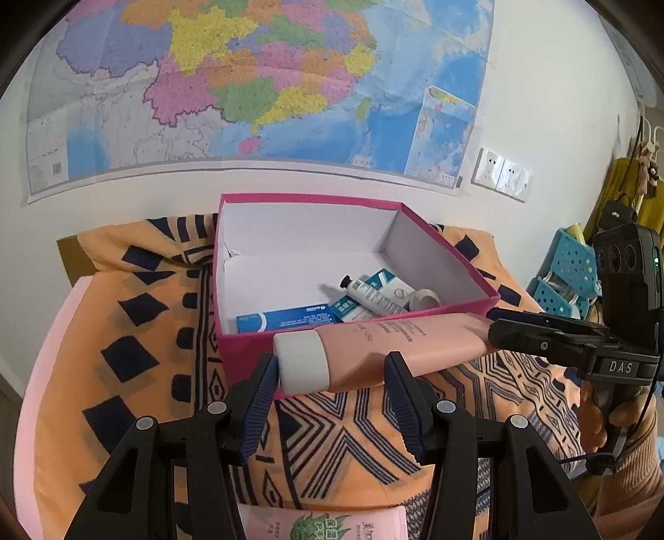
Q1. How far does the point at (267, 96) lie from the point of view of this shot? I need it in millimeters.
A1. ~311 millimeters.

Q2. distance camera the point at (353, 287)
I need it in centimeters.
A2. ~30.7 centimeters.

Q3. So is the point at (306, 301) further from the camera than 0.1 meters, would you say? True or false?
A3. True.

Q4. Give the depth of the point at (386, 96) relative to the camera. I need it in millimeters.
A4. ~351 millimeters.

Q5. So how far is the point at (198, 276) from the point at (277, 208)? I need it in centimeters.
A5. ~15.5 centimeters.

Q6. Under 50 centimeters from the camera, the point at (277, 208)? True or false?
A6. True.

